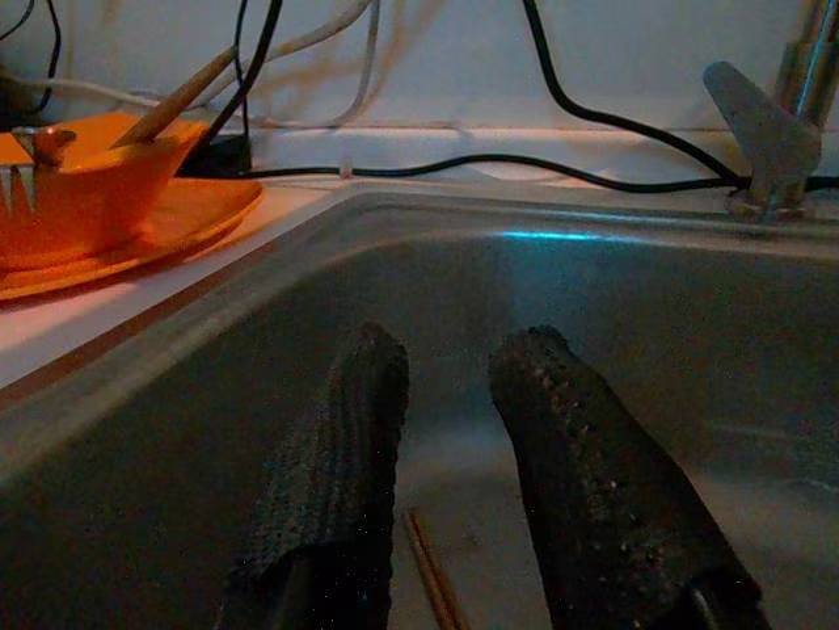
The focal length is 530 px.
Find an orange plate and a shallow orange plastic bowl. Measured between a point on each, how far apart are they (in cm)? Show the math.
Orange plate: pixel (193, 210), depth ≈ 30.4 cm
Shallow orange plastic bowl: pixel (95, 202), depth ≈ 25.1 cm
Difference across the image ≈ 2.5 cm
Depth difference = 30.4 − 25.1 = 5.3 cm
Distance = √(difference across the image² + depth difference²) = √(2.5² + 5.3²) = 5.9 cm
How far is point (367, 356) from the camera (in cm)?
9.2
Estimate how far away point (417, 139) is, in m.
0.40
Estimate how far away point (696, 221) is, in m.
0.29
